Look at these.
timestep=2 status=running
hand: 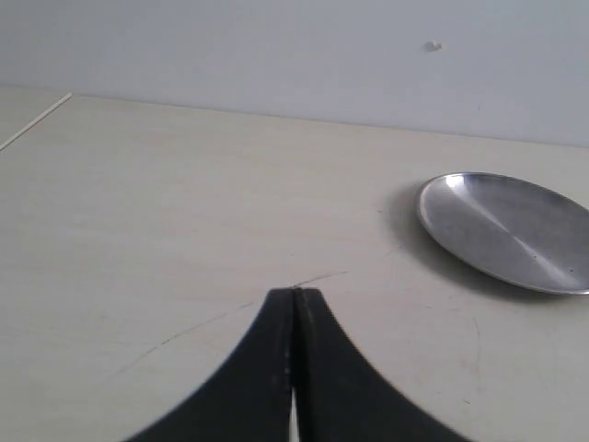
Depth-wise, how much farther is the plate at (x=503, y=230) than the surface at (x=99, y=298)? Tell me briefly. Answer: 12.1cm.
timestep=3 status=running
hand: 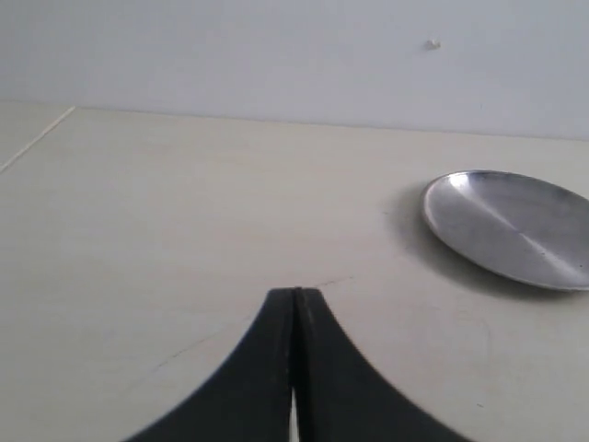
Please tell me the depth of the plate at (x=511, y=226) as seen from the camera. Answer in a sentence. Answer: It's about 47.5cm away.
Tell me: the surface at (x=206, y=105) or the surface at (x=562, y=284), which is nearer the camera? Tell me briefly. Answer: Should be the surface at (x=562, y=284).
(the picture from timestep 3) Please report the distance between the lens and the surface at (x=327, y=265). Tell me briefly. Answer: 41.3cm from the camera.
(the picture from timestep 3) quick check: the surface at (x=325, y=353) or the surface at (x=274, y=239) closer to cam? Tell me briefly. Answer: Going with the surface at (x=325, y=353).
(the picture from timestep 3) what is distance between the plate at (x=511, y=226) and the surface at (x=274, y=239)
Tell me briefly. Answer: Close to 24.7cm.
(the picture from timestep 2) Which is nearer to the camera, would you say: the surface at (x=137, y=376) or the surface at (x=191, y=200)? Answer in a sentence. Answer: That would be the surface at (x=137, y=376).
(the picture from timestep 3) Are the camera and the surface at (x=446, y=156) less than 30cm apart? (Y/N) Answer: N
